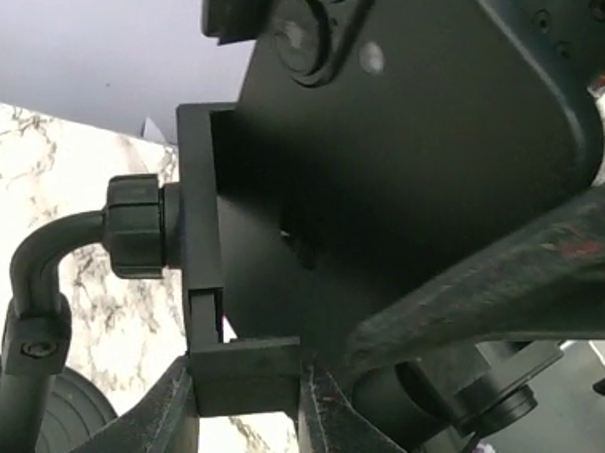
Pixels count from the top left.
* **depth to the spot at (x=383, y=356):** 0.10 meters
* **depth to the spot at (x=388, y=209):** 0.12 meters
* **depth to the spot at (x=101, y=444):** 0.09 meters
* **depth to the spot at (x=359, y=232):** 0.13 meters
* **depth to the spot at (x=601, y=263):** 0.10 meters
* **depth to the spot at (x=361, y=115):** 0.12 meters
